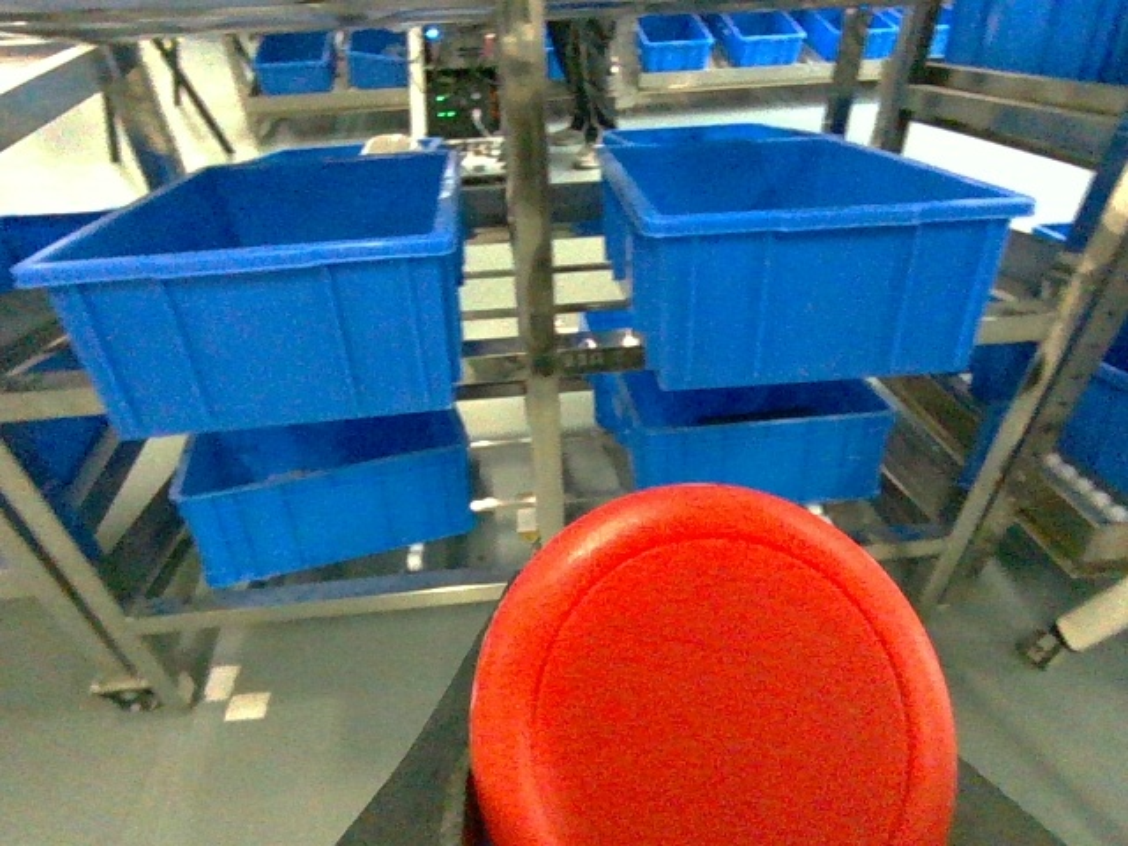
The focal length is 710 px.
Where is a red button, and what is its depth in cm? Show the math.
Location: (714, 677)
Edges: (476, 665), (940, 665)
Span in the image = 940 - 476 = 464 px
True span: about 4.3 cm
Depth = focal length * true span / span in the image = 710 * 4.3 / 464 = 6.6 cm
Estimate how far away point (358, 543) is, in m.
1.110
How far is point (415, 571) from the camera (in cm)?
111.8
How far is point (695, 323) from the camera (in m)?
0.662
